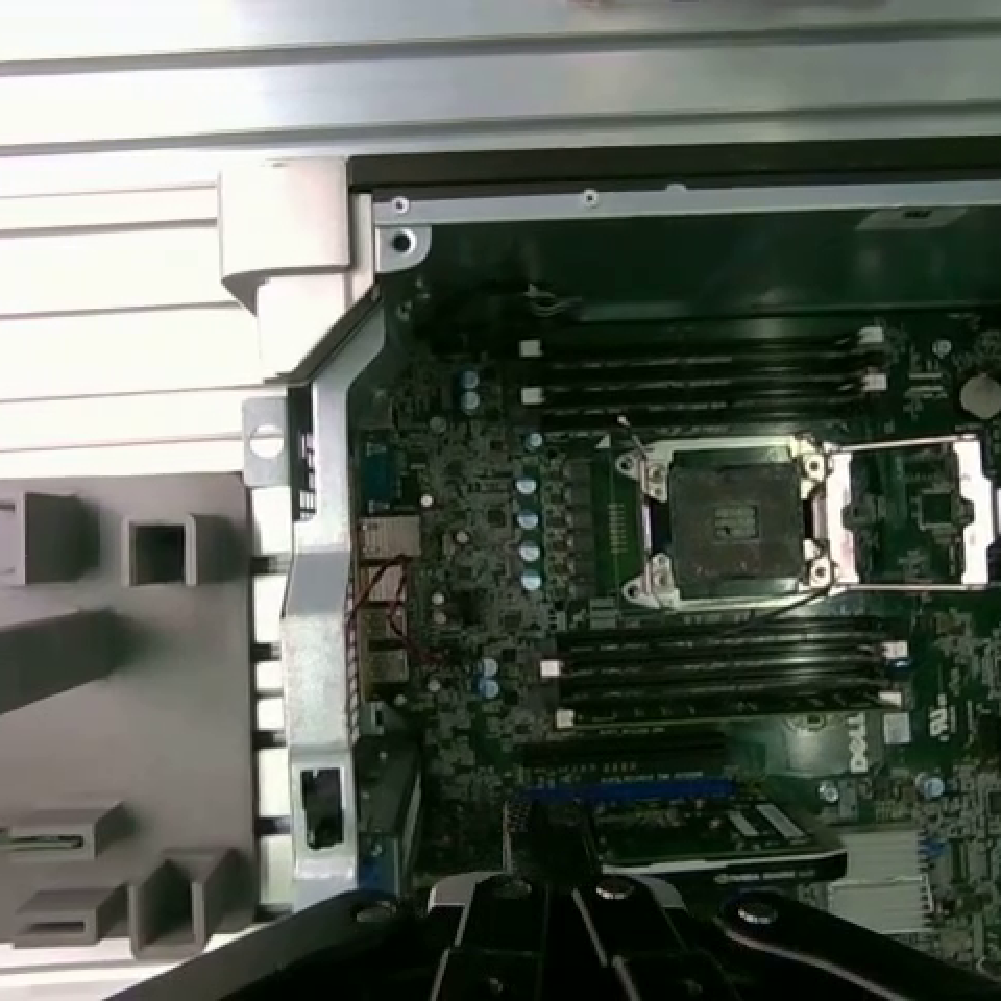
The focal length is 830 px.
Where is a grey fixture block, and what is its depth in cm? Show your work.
Pixel: (55, 916)
Edge pixels: (69, 889), (69, 945)
Span in the image = 945 - 889 = 56 px
Physical span ≈ 2.2 cm
Depth = focal length × physical span / span in the image = 830 × 2.2 / 56 = 32.6 cm
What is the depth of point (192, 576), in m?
0.335
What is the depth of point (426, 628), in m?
0.359
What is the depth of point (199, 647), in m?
0.373
